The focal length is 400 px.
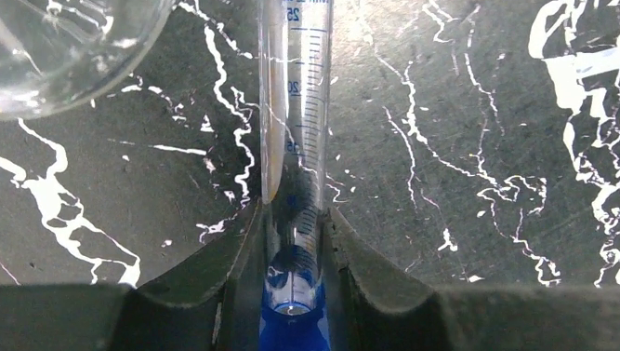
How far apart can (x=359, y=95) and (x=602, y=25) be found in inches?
3.76

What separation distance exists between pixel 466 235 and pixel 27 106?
0.181 meters

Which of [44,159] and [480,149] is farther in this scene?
[480,149]

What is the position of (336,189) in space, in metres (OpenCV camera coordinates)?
(0.011, 0.005, 0.161)

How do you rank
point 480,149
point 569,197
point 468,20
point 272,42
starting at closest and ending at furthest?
point 272,42, point 468,20, point 480,149, point 569,197

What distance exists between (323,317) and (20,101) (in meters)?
0.115

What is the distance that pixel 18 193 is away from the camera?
0.132 meters

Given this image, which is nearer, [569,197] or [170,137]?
[170,137]

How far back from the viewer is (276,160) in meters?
0.125

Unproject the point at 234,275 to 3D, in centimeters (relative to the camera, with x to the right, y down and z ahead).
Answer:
(-1.5, 2.0, 8.2)

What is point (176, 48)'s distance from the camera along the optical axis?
0.120 meters

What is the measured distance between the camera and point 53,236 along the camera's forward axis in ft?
0.471

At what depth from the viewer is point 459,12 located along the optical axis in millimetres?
133

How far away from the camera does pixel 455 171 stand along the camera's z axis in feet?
0.555

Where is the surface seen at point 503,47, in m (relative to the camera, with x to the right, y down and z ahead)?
(0.069, -0.046, 0.144)

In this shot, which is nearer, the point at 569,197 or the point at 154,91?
the point at 154,91

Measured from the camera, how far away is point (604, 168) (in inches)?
7.40

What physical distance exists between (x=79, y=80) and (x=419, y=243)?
151 mm

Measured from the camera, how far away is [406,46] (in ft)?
0.445

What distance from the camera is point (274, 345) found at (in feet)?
0.416

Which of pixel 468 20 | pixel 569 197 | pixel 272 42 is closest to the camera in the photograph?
pixel 272 42

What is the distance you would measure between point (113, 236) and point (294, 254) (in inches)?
2.80

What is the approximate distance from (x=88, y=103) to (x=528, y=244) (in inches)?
8.06
